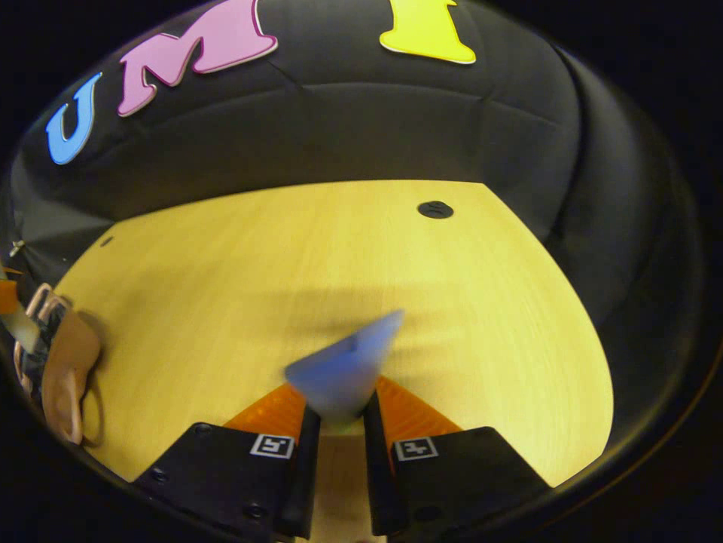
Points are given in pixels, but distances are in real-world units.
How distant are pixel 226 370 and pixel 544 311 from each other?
31.0cm

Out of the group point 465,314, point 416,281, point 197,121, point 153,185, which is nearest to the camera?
point 465,314

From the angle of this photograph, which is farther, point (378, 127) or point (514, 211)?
point (514, 211)

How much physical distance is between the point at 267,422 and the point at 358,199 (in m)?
0.363

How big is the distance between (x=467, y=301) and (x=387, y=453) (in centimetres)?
17.9

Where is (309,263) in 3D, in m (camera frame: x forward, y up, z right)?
(0.266, 0.010, -0.059)

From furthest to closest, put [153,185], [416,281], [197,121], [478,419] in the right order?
1. [153,185]
2. [197,121]
3. [416,281]
4. [478,419]

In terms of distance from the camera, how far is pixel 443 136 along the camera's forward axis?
1.132 ft

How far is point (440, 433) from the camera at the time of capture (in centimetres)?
7.4

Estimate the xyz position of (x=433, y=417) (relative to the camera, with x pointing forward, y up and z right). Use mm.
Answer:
(88, -75, 35)

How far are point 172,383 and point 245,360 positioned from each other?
0.287 ft

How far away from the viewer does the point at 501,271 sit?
240mm

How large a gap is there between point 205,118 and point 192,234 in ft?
0.817

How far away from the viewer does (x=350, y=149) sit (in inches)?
14.73

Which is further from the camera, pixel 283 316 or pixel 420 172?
pixel 420 172

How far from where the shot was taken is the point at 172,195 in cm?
41.7

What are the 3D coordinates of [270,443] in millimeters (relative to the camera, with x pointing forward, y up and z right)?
(60, -69, -31)

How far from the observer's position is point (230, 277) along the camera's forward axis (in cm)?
25.5

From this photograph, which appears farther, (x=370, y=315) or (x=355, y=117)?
(x=355, y=117)

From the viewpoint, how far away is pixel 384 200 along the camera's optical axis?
1.204 feet

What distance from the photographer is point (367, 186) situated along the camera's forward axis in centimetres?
41.1

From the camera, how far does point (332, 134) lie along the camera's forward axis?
0.347 m

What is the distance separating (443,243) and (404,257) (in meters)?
0.057
